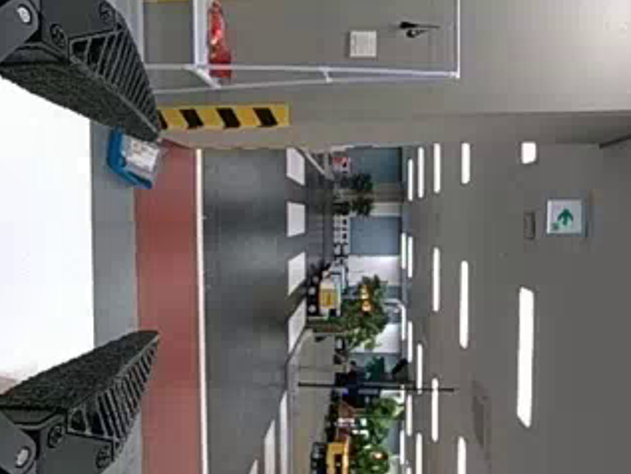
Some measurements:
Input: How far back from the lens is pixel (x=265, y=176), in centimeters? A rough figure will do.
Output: 534 centimeters or so.
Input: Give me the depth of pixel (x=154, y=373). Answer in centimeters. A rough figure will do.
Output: It's roughly 244 centimeters from the lens.
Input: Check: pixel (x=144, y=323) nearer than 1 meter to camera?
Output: No.
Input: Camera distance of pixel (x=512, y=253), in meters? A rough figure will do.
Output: The camera is 4.34 meters from pixel (x=512, y=253).
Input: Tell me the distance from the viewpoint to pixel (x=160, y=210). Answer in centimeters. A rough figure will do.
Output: It's roughly 252 centimeters from the lens.
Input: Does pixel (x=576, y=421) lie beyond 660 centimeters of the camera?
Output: No.
